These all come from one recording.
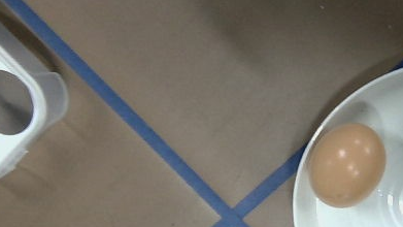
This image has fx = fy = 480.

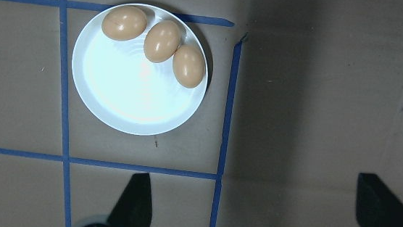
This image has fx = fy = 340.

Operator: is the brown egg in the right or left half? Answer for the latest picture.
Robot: Left.
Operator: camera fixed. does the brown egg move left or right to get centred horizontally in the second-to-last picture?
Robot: Left.
